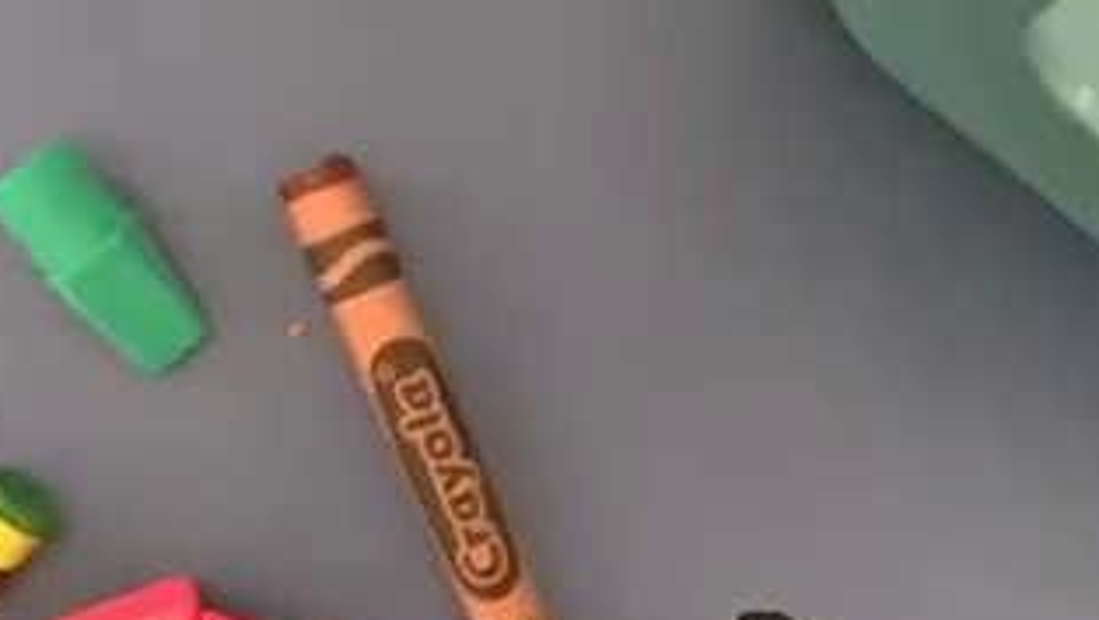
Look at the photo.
- Hey, can you tell me if the green eraser cap at (64,215) is narrower than 2.2 centimetres?
= yes
- Toward which side of the frame must the green eraser cap at (64,215) be moved to get to the brown crayon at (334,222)? Say left or right.
= right
